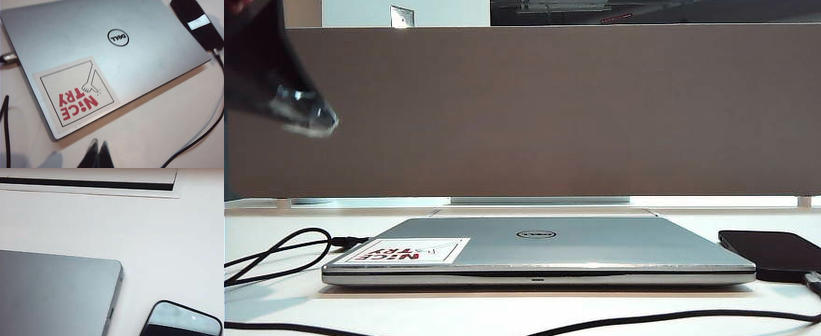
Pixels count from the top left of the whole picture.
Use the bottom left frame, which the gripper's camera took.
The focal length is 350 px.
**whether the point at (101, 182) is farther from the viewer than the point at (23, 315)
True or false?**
true

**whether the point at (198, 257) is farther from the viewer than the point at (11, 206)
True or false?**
false

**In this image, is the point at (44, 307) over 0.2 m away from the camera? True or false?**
true

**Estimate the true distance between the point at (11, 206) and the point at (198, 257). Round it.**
0.31 m

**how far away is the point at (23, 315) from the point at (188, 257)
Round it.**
0.21 m

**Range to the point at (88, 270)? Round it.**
0.43 m

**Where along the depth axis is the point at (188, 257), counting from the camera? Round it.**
0.43 m

